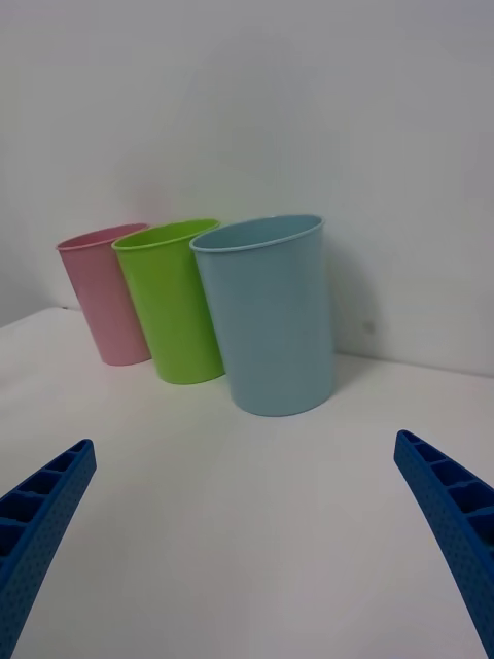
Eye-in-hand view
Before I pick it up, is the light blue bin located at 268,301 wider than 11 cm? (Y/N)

Y.

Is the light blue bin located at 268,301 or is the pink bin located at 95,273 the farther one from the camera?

pink bin

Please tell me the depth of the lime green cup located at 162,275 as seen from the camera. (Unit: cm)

55.5

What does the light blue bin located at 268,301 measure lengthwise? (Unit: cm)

26.6

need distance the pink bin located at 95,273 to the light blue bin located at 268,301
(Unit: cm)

34.4

